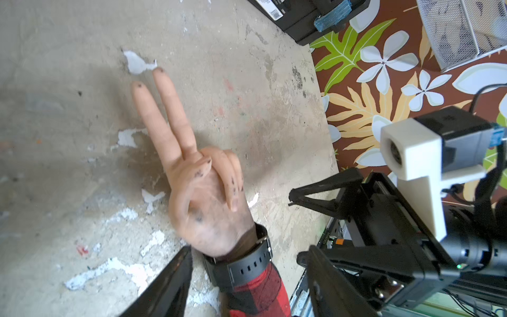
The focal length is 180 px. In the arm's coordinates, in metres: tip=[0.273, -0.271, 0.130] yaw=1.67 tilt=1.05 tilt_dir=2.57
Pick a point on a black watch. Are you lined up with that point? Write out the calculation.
Black watch: at (229, 275)
Spot straight below the gripper: (185, 241)
Offset right in the picture ≈ 0.042 m
Offset up in the picture ≈ -0.030 m
Picture right, in the arm's axes = (cos(yaw), sin(yaw)) = (cos(1.67), sin(1.67)) = (-0.099, 0.995)
Picture up, in the arm's axes = (-sin(yaw), cos(yaw)) = (-0.995, -0.099)
Move = offset right × picture right + offset up × picture up = 0.042 × (-0.099, 0.995) + (-0.030) × (-0.995, -0.099) = (0.026, 0.045) m
New position = tip + move = (0.273, -0.271) + (0.026, 0.045) = (0.299, -0.226) m
Length of the move = √(0.026² + 0.045²) = 0.052 m
Lined up (within 0.02 m)? 0.052 ≥ 0.02, so no
